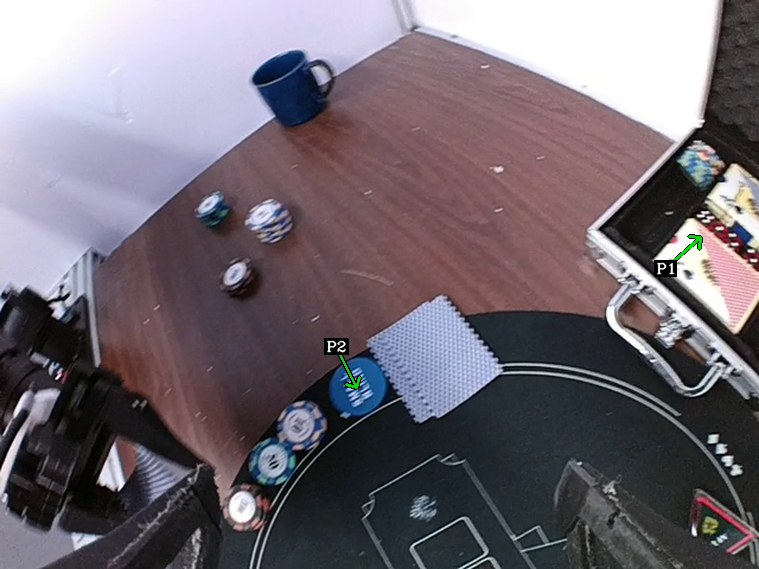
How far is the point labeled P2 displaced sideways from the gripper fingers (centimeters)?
2.6 centimetres to the left.
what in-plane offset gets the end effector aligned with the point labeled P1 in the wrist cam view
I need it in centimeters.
26.2 centimetres to the right, then 1.4 centimetres up.
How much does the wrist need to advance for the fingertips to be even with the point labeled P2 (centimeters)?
19.3 centimetres.
